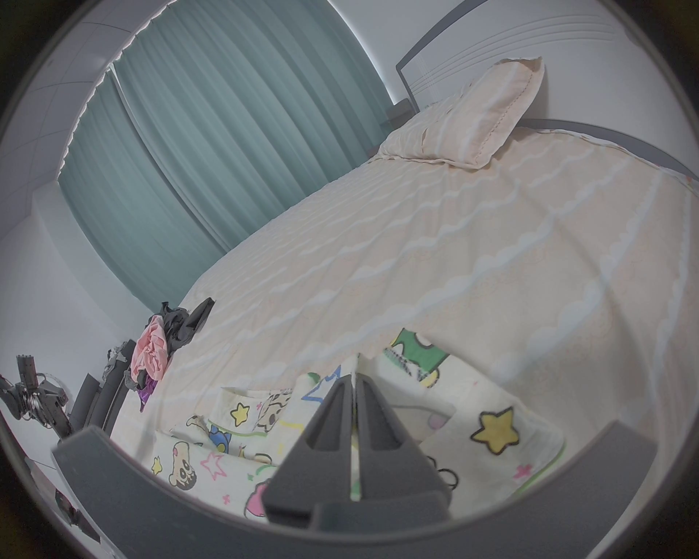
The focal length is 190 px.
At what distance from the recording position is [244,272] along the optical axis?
0.530 meters

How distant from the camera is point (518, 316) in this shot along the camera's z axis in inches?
3.87

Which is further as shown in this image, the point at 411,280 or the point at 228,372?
the point at 228,372

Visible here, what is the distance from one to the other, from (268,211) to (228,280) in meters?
0.969

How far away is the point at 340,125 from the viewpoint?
1119 mm

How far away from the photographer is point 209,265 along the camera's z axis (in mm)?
1517

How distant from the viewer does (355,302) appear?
190 millimetres

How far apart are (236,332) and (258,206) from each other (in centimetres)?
135.0

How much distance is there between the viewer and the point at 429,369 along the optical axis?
92mm

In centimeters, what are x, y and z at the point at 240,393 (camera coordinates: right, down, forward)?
(-11.1, 11.5, 15.7)

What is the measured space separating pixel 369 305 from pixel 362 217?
0.222 metres

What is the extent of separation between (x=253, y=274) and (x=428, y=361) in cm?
47.5

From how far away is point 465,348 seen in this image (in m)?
0.107

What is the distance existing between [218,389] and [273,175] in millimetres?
1431

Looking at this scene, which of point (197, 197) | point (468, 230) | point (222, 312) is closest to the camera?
point (468, 230)

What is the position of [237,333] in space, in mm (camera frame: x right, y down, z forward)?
(-183, 86, 275)

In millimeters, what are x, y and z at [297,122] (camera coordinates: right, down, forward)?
(-357, -1095, 1047)

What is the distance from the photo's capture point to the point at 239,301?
0.368 m

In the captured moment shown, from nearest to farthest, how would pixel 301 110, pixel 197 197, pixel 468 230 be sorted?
pixel 468 230
pixel 301 110
pixel 197 197

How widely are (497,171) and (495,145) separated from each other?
0.353ft

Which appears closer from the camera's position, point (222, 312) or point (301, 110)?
point (222, 312)

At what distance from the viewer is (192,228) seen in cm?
130.8

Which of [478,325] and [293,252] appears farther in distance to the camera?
[293,252]
